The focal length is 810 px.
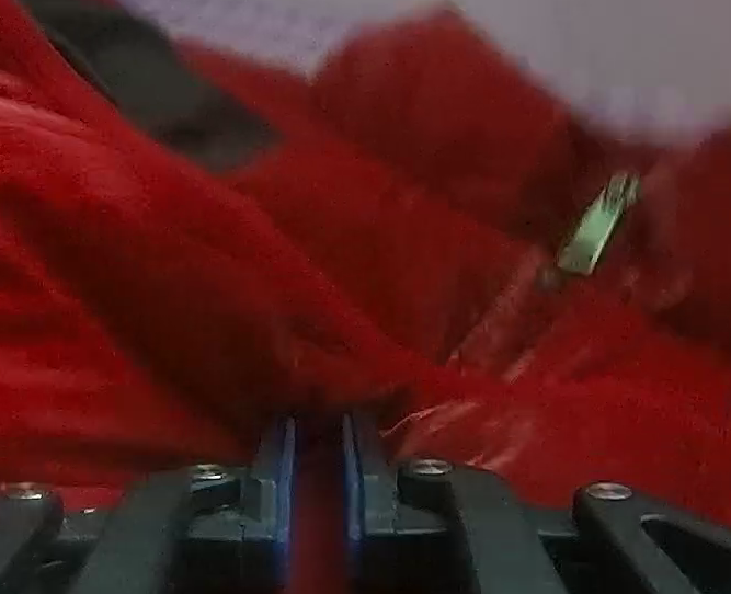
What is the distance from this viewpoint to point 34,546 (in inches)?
3.05

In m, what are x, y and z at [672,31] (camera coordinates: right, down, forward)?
(0.152, -0.127, 0.370)

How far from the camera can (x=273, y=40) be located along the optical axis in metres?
0.466

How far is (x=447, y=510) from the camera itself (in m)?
0.093

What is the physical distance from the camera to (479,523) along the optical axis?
0.085 metres

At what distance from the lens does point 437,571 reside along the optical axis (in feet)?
0.303

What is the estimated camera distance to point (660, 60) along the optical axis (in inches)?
15.03

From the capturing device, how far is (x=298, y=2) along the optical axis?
0.514 m

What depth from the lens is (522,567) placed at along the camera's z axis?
0.248 ft

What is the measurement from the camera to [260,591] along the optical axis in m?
0.093

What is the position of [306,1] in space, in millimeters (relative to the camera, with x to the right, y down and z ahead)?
(-37, -190, 508)

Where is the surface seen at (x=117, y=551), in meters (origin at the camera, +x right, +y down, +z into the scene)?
(-0.024, 0.025, 0.076)
